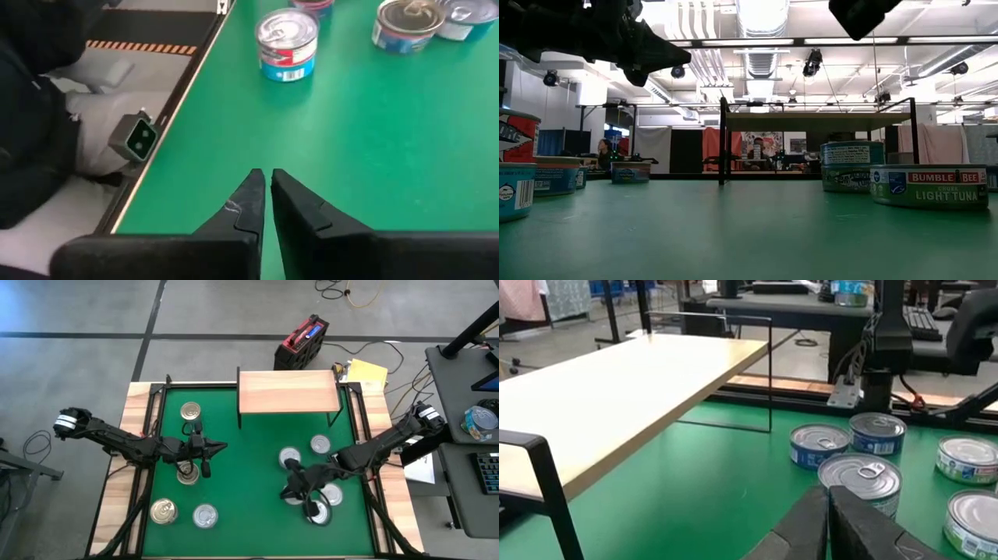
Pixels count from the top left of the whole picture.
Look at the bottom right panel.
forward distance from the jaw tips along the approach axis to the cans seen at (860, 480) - 9in.
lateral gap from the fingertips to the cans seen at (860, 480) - 2in right.
